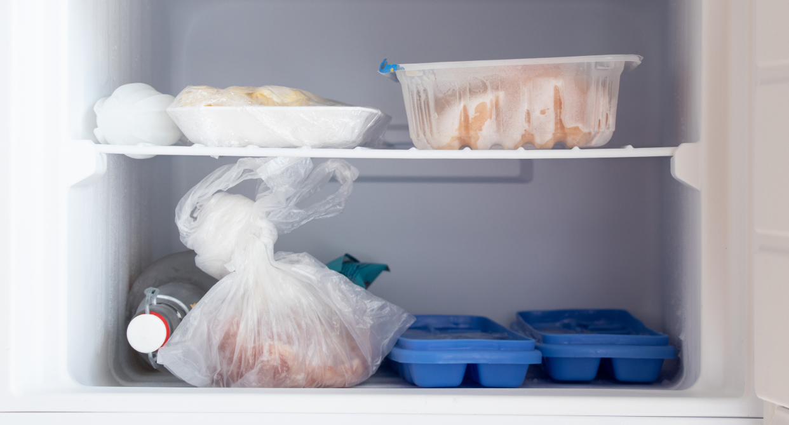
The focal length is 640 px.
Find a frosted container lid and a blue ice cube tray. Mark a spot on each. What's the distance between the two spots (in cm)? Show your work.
Frosted container lid: pixel (472, 64), depth ≈ 45.7 cm
Blue ice cube tray: pixel (595, 345), depth ≈ 50.5 cm
Gap across the image ≈ 23.6 cm
Depth gap = 50.5 - 45.7 = 4.8 cm
Straight-line distance = √(gap across the image² + depth gap²) = √(23.6² + 4.8²) = 24.1 cm
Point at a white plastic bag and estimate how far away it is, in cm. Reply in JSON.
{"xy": [273, 288], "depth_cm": 46.7}
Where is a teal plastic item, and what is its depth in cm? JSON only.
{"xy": [357, 270], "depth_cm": 57.3}
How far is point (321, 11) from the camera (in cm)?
63.2
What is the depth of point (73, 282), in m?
0.45
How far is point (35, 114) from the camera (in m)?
0.43
